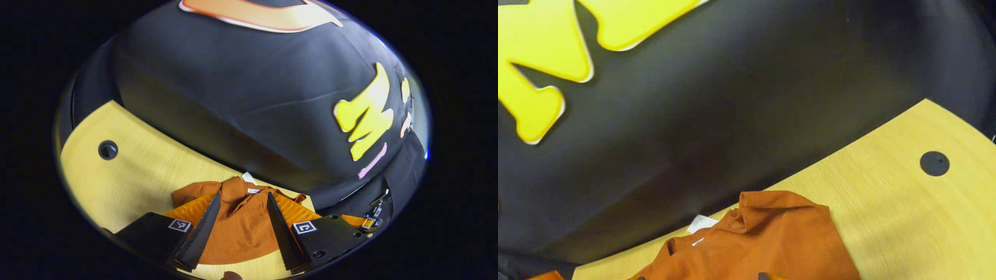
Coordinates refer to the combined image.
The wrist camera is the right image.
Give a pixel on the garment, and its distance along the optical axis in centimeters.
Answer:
(743, 274), 32.5 centimeters

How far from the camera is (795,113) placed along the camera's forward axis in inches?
15.51

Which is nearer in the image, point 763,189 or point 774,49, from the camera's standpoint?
point 774,49

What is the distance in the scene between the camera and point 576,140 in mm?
291

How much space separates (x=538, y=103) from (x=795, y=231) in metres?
0.464

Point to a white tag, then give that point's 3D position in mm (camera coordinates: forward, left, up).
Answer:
(700, 224), at (495, 102, -219)

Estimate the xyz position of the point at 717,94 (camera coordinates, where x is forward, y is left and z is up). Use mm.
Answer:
(330, 40, 74)

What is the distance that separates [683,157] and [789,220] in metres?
0.217

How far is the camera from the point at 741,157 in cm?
41.7

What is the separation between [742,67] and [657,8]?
5.73 inches

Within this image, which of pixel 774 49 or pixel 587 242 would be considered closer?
pixel 774 49

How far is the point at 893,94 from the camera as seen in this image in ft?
1.402

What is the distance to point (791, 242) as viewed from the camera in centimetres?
33.6

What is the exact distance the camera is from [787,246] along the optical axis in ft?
1.085

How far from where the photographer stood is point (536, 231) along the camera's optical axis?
1.129 feet

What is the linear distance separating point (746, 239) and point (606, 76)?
1.233ft

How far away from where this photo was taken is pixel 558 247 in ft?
1.315

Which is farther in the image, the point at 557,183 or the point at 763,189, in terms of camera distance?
the point at 763,189

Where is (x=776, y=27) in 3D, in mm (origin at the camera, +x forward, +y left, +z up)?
(291, -48, 177)
